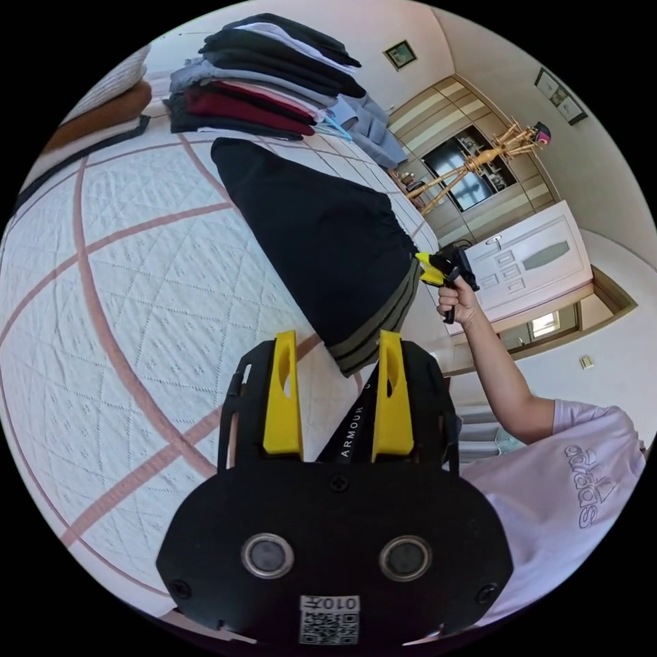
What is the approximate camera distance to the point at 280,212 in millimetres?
250

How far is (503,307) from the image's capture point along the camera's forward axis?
2086 millimetres

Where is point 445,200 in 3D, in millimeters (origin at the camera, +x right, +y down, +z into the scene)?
(2558, -2827, 3229)

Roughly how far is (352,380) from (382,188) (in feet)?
3.056

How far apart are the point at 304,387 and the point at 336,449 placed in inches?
8.79

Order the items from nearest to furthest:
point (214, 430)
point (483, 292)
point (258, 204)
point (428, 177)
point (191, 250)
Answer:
point (214, 430) < point (191, 250) < point (258, 204) < point (483, 292) < point (428, 177)

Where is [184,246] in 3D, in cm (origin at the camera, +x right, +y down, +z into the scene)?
(-16.7, -9.6, 17.6)

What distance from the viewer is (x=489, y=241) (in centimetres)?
188.3

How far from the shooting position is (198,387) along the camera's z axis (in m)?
0.148

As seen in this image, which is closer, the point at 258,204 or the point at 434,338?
the point at 258,204

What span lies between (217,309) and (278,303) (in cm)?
7.5

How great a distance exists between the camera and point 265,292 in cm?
22.5

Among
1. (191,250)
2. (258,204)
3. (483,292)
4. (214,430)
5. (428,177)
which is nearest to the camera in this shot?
(214,430)

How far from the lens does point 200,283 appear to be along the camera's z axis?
0.582ft

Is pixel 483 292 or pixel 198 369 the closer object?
pixel 198 369

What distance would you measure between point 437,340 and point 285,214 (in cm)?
274.5

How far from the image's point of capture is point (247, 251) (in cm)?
22.7

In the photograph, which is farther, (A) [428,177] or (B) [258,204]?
(A) [428,177]

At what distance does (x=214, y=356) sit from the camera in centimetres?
16.6

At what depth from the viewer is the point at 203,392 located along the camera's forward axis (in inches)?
5.90

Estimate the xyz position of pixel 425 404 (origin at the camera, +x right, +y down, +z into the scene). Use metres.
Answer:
(0.042, 0.032, 0.073)

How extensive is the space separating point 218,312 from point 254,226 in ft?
0.437
